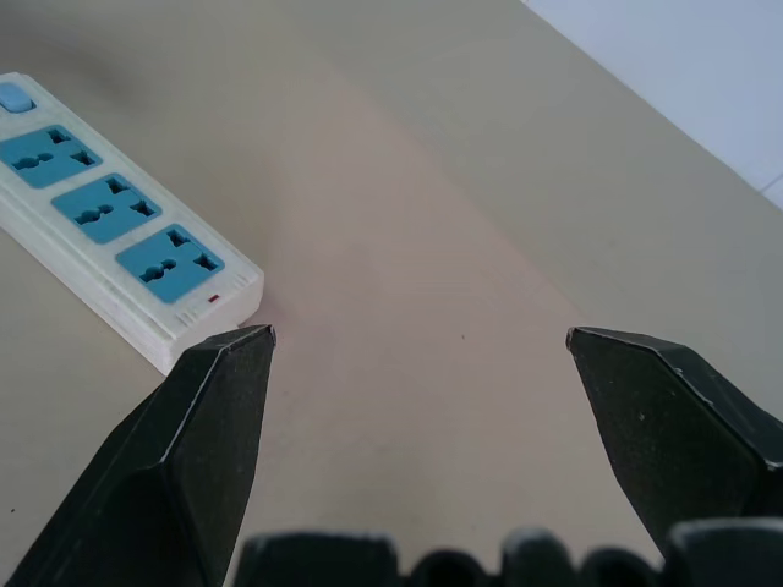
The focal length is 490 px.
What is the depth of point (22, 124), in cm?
23.8
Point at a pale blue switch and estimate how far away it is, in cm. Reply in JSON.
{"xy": [22, 103], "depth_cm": 24.3}
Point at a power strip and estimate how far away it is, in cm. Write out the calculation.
Pixel: (104, 226)
Endpoints: (56, 275), (145, 172)
Size in the image = √((145 − 56)² + (275 − 172)²) = 136 px
Actual size ≈ 6.6 cm
Distance = focal length × actual size ÷ size in the image = 490 × 6.6 ÷ 136 = 23.8 cm
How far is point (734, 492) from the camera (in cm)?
6.0
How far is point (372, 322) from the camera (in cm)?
29.0
